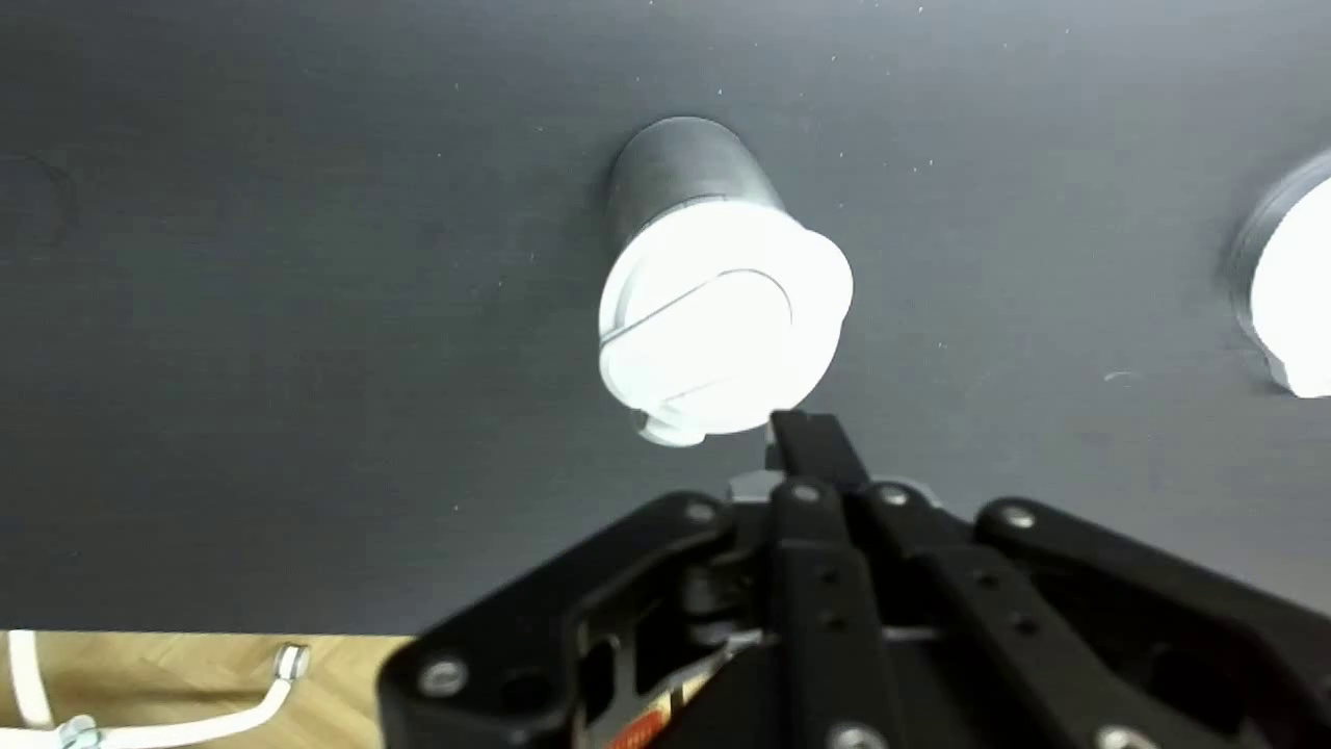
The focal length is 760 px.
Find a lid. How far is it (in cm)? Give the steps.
Pixel: (716, 332)
Endpoints: (605, 289), (829, 362)
Size in the image = sqrt((829 - 605)^2 + (362 - 289)^2) = 236 px
Physical size: about 8.6 cm
Depth = focal length * physical size / size in the image = 760 * 8.6 / 236 = 27.7 cm
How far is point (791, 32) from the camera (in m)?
0.45
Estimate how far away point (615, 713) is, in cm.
10.4
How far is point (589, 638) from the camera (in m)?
0.10
